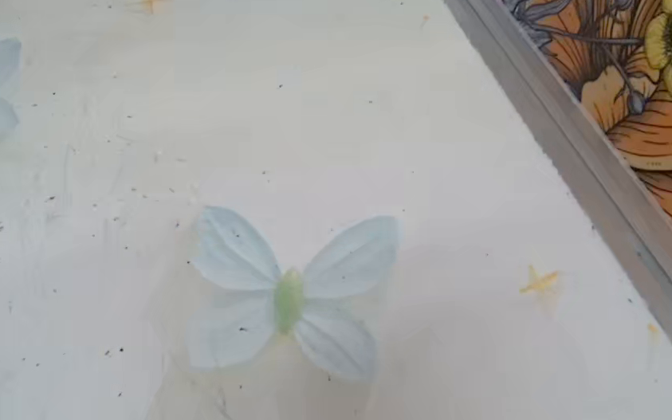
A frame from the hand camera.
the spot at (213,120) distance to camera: 31.7 cm
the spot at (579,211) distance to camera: 28.9 cm
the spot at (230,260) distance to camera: 26.3 cm
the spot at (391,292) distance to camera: 25.7 cm
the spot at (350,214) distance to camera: 28.3 cm
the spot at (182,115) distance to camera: 31.8 cm
